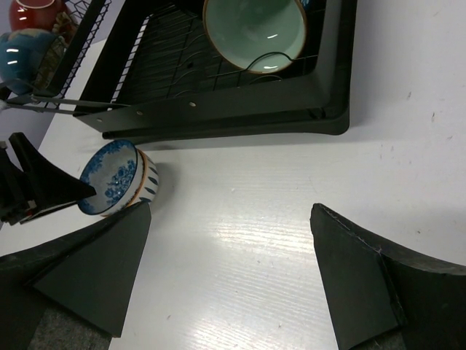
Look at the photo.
The separation between the fingertips and the blue floral bowl located at (113, 171) measures 372 millimetres.
